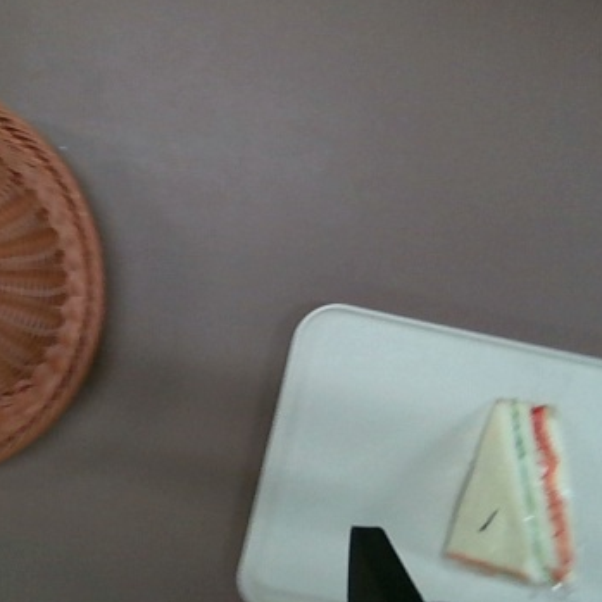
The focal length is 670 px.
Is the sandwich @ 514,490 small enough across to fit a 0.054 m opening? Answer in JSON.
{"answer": false}
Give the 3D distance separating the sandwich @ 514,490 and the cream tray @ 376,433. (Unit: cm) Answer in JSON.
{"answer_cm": 11}
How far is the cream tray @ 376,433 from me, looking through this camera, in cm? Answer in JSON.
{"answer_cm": 55}
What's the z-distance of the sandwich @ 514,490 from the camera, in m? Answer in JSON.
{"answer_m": 0.50}
